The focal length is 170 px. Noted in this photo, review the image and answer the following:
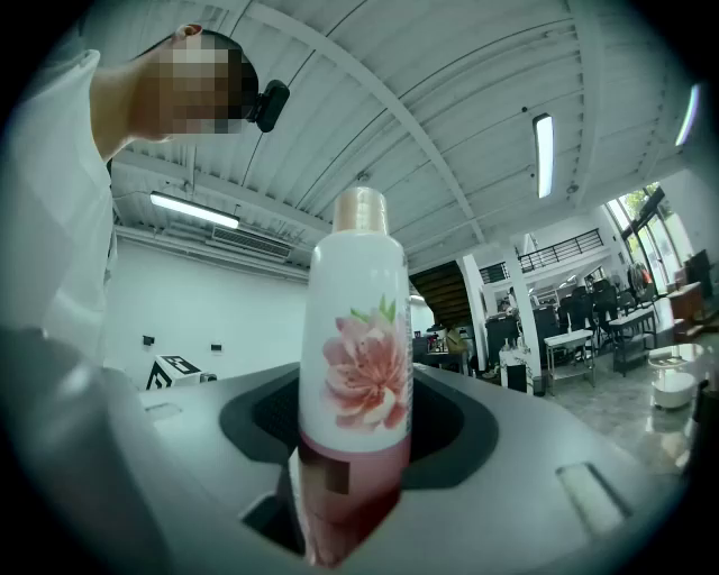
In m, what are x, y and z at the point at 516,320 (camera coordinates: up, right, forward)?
(-0.685, 2.786, 2.352)

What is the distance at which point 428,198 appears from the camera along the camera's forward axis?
6.726 ft

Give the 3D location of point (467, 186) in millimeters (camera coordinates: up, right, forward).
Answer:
(1246, 1399, 1812)

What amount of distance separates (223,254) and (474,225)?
4.141 m

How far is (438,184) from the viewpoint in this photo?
1.828 meters

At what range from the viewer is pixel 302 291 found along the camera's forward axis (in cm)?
368.5

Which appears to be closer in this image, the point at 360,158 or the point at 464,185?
the point at 360,158

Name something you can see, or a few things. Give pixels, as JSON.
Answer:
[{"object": "bottle", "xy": [357, 327]}]

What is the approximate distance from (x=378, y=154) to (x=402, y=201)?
0.796m

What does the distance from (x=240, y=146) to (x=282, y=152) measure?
42.7cm

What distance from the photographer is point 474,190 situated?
1.851 metres

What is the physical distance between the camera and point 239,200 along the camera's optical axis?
5.236 feet

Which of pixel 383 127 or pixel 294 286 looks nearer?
pixel 383 127

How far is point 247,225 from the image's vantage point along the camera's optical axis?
2.239 m

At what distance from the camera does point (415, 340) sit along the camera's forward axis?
11.674ft

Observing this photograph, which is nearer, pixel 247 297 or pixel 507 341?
pixel 507 341

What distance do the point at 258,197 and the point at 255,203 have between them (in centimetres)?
11.1

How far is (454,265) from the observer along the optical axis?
377.6 centimetres
